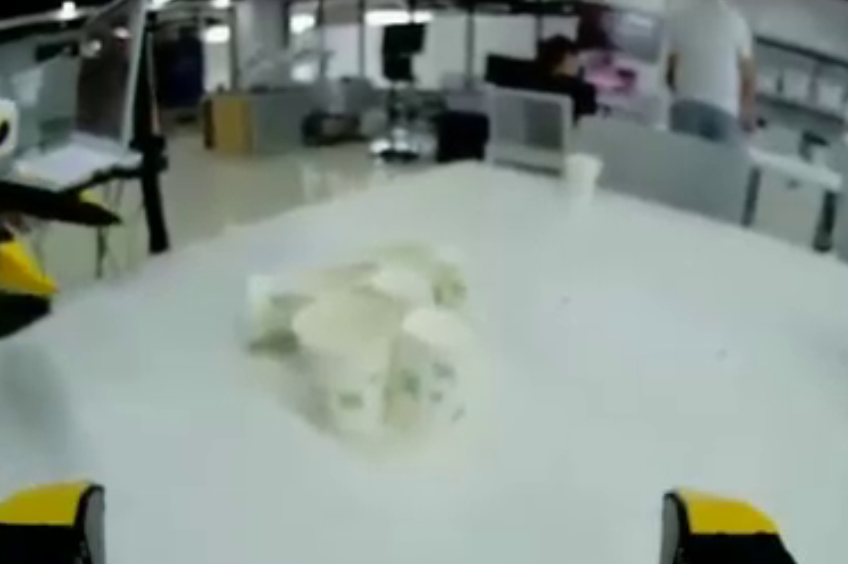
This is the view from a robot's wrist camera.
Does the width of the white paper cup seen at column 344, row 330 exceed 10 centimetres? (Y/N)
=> N
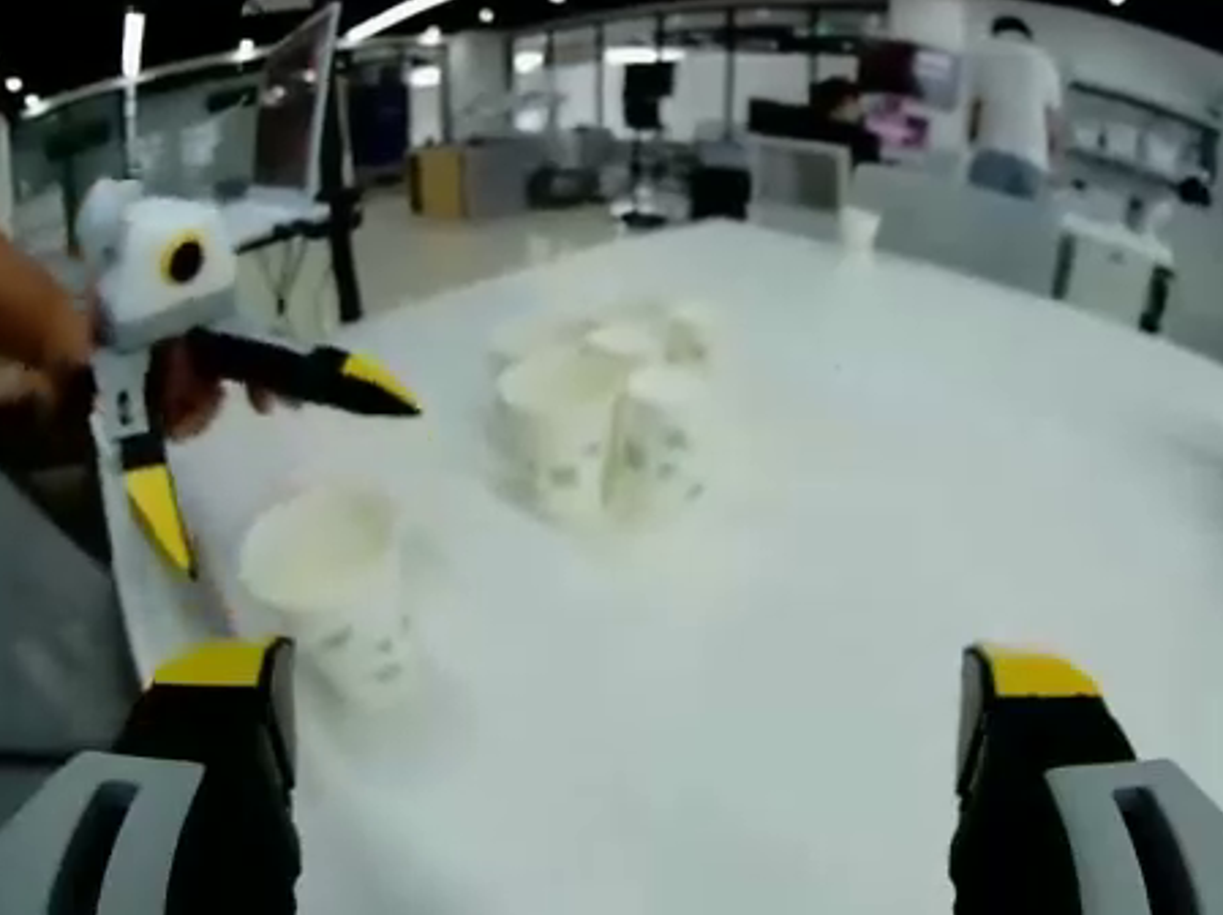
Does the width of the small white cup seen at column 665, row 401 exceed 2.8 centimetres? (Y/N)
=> Y
